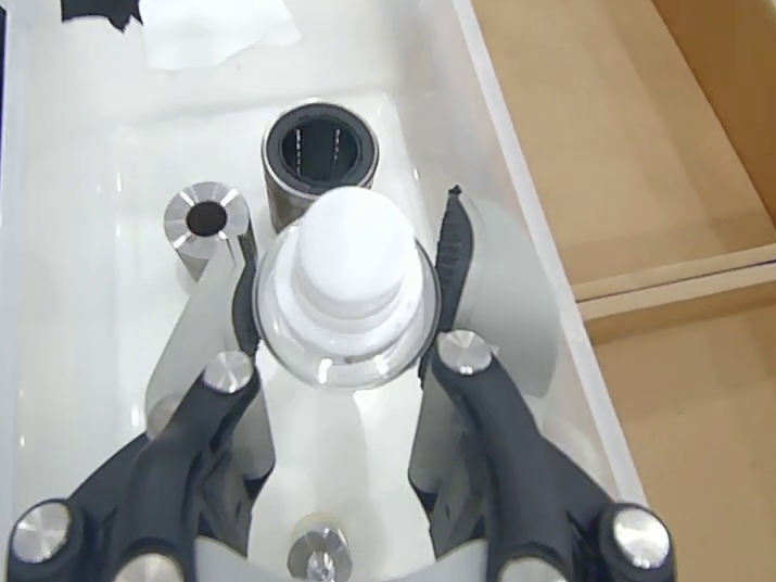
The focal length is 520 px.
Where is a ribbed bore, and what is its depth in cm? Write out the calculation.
Position in the image: (321, 153)
Edges: (265, 179), (369, 128)
Size in pixels = sqrt((369 - 265)^2 + (179 - 128)^2) = 116 px
Physical size ≈ 5.1 cm
Distance from the camera = focal length * physical size / size in pixels = 520 * 5.1 / 116 = 22.9 cm
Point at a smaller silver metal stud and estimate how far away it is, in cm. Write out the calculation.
Position in the image: (321, 554)
Edges: (291, 547), (351, 559)
Size in pixels = sqrt((351 - 291)^2 + (559 - 547)^2) = 61 px
Physical size ≈ 2.3 cm
Distance from the camera = focal length * physical size / size in pixels = 520 * 2.3 / 61 = 19.6 cm
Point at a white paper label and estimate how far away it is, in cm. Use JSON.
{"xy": [218, 15], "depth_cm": 24.3}
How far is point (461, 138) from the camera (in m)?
0.240
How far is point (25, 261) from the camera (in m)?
0.176
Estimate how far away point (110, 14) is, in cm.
22.6
